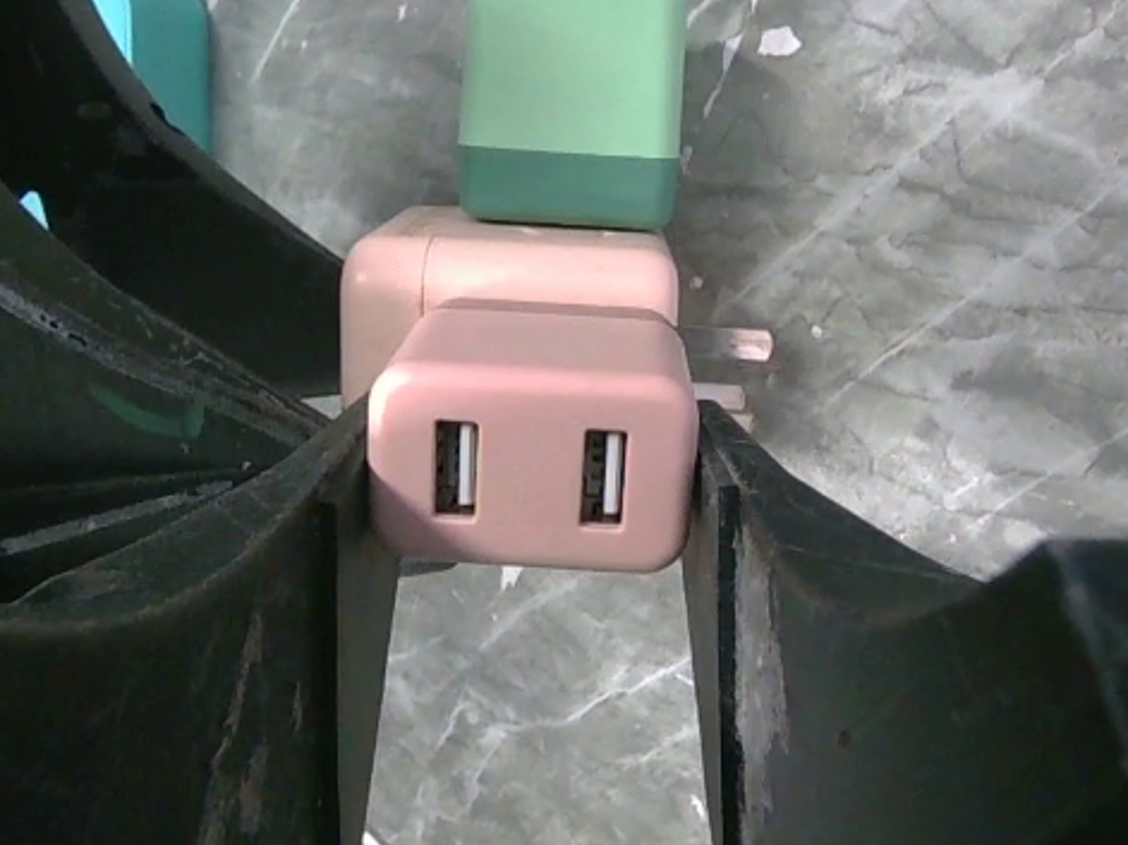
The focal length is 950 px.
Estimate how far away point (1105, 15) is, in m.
0.162
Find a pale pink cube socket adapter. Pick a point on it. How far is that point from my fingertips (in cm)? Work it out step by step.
Where the fingertips would meet: pixel (566, 408), depth ~ 14.9 cm
Pale pink cube socket adapter: pixel (532, 427), depth ~ 11.4 cm
Forward = object depth - fingertip depth = 11.4 - 14.9 = -3.5 cm
Right of the fingertips ~ -0.3 cm
Down from the fingertips ~ -0.2 cm
Total distance = sqrt(forward**2 + right**2 + down**2) = sqrt((-3.5)**2 + (-0.3)**2 + (-0.2)**2) = 3.5 cm
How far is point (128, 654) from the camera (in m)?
0.057
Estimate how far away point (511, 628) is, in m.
0.247
